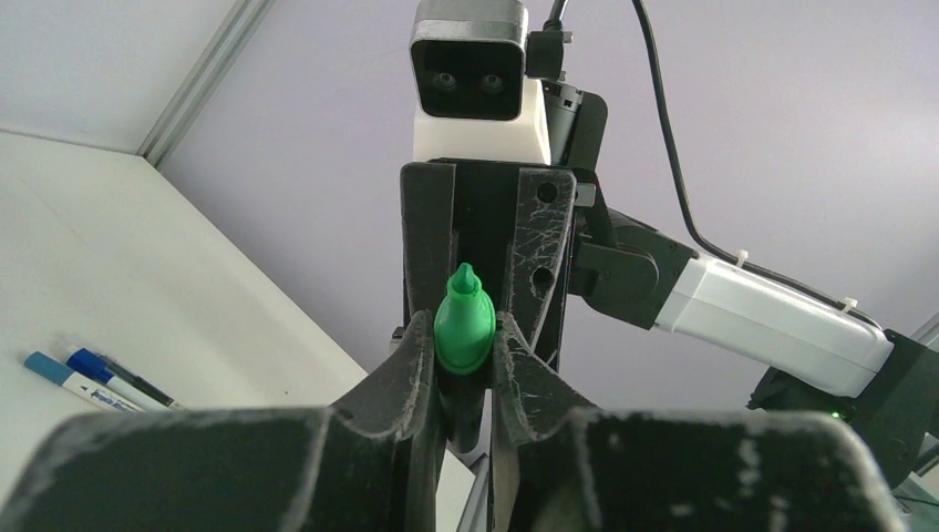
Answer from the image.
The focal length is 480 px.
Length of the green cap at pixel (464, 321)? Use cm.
2.3 centimetres
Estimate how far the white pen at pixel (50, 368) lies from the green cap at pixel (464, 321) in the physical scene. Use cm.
40.9 centimetres
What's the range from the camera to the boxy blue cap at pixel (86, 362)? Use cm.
37.7 centimetres
